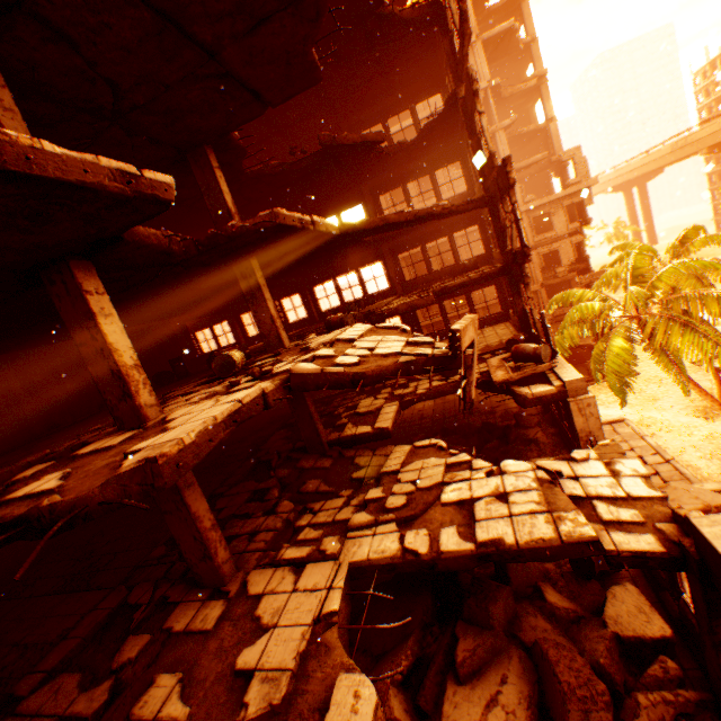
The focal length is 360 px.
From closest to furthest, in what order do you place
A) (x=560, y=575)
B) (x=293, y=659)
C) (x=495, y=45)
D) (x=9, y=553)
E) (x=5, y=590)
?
(x=293, y=659)
(x=560, y=575)
(x=5, y=590)
(x=9, y=553)
(x=495, y=45)

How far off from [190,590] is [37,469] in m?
3.27

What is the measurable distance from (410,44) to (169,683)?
18.6 meters

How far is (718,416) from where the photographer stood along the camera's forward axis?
20.8m

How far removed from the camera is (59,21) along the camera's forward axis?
16.2ft

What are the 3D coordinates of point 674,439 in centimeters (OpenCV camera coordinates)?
(1734, 439, 1992)

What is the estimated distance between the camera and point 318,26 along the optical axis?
267 inches

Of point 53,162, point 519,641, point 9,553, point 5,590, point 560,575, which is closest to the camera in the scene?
point 53,162

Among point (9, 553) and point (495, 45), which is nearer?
point (9, 553)

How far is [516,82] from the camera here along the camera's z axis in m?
34.3

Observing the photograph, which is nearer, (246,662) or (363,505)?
(246,662)

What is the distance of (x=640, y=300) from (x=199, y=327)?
22389 millimetres

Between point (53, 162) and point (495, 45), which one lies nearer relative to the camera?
point (53, 162)

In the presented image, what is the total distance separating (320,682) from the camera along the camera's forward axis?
13.6 feet

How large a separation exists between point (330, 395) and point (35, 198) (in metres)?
13.2

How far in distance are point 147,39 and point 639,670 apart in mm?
12299

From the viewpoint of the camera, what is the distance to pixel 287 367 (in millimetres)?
6480

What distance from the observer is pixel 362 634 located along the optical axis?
7.02 m

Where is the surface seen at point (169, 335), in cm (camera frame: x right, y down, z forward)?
(-878, -117, 1658)

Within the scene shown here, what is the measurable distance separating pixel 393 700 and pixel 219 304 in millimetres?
17292

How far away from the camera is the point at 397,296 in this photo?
17.8m

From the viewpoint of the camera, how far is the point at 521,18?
29156 millimetres

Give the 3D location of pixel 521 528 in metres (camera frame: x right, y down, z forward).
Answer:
(2.30, 2.41, 5.17)
